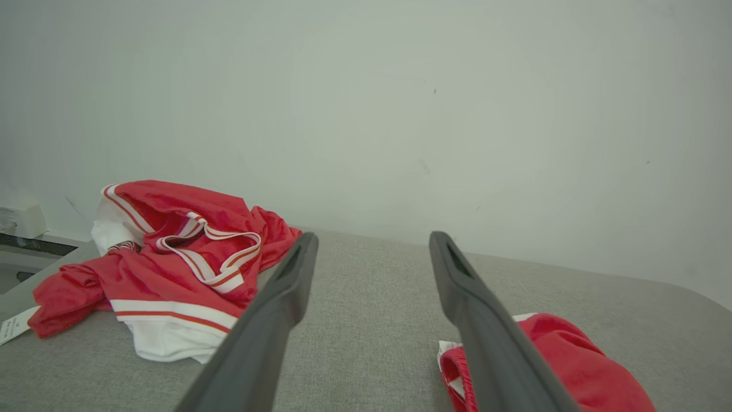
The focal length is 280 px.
Q: what depth is point (395, 249) at
(Unit: inches) Digits only.
A: 16.7
Q: How much farther than point (85, 340) is point (317, 18) from the camera, in inches? Digits only.
A: 13.4
Q: Which of point (503, 99) and point (402, 304) is at the front, depth-wise?
A: point (402, 304)
Q: Tell me the distance from the viewpoint to point (262, 241). (Unit: inches) Digits only.
A: 13.1
Q: What's the range from the camera to point (366, 270), in inches? Digits only.
A: 13.8
Q: what is distance between point (85, 340) and point (503, 99)
(Unit: inches) Digits only.
A: 29.6
